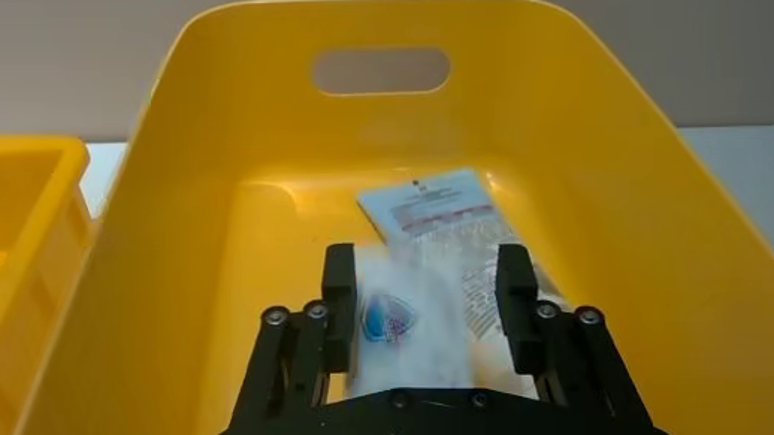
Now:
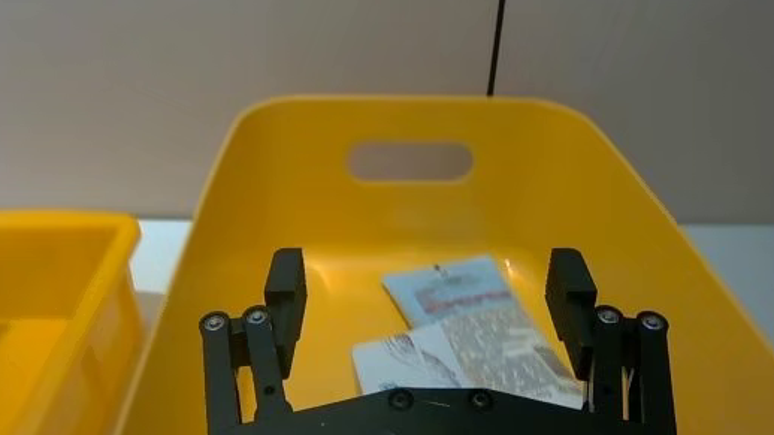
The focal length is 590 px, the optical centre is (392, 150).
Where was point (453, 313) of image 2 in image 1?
[432, 229]
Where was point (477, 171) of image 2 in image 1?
[456, 78]
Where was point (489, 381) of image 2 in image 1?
[470, 301]
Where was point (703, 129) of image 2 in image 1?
[698, 27]
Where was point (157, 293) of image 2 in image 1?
hidden
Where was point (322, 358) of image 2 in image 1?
[295, 279]
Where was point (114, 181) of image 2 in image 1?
[64, 102]
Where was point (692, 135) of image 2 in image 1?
[686, 34]
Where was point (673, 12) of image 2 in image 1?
out of view
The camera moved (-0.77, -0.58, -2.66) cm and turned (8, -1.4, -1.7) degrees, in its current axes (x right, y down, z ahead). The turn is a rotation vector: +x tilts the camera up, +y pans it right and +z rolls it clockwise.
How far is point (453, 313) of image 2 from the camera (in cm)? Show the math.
In image 1: (432, 229)
Lens distortion: small
Without the rotation = (432, 229) rotated by (-8, 1.4, 1.7) degrees = (444, 317)
Parallax in x = 444 - 453 = -9 px, too small to triangulate
Depth by eye ~ 33.2 cm
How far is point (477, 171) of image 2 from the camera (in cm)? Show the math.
In image 1: (456, 78)
Lens distortion: small
Without the rotation = (456, 78) rotated by (-8, 1.4, 1.7) degrees = (471, 163)
Parallax in y = 163 - 171 = -8 px, too small to triangulate
Depth by eye ~ 37.1 cm
